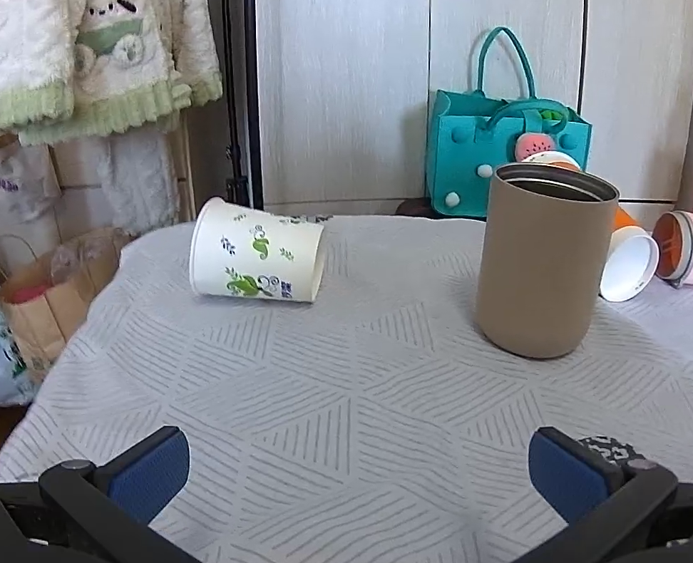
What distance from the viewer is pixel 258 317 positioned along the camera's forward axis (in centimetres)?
34.4

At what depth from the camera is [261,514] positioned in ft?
0.665

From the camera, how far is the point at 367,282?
15.21 inches

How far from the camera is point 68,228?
4.061 ft

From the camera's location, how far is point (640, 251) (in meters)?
0.350

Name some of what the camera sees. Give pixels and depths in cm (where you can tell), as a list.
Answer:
- orange paper cup (629, 256): 35.0 cm
- grey patterned cloth (347, 381): 28.7 cm
- tan cup (545, 261): 27.2 cm
- teal felt bag (504, 153)

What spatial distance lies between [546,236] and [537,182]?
0.046 meters

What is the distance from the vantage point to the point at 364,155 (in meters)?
1.070

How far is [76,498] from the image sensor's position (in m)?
0.079

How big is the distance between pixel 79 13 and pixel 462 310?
23.58 inches

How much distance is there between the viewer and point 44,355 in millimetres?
908

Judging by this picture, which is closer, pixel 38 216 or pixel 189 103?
pixel 189 103

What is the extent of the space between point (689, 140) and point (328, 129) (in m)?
0.913

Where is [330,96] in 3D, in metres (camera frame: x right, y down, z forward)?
(-0.032, -0.367, 1.011)

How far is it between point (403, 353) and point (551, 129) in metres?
0.710

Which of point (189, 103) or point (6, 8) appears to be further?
point (189, 103)

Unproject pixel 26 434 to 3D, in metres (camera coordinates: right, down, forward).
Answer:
(-0.165, 0.077, 0.230)
